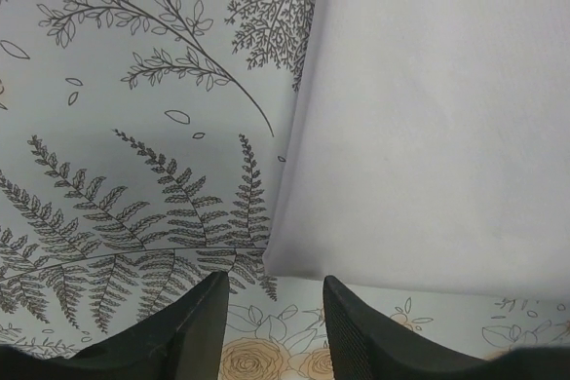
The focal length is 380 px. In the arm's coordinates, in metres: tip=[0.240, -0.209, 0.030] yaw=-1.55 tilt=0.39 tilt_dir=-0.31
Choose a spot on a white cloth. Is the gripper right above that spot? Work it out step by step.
White cloth: at (440, 166)
Spot straight below the gripper: (267, 259)
Gap right in the picture ~ 0.069 m
Gap up in the picture ~ 0.040 m
Picture right, in the arm's axes = (cos(yaw), sin(yaw)) = (cos(-1.55), sin(-1.55)) = (0.021, -1.000)
Picture up, in the arm's axes = (-sin(yaw), cos(yaw)) = (1.000, 0.021)
Move = gap right * picture right + gap up * picture up = 0.069 * (0.021, -1.000) + 0.040 * (1.000, 0.021) = (0.041, -0.068) m
Goal = tip + move = (0.240, -0.209) + (0.041, -0.068) = (0.281, -0.277) m
Length of the move = sqrt(0.041**2 + (-0.068)**2) = 0.079 m
Lined up (within 0.02 m)? 0.079 >= 0.02, so no
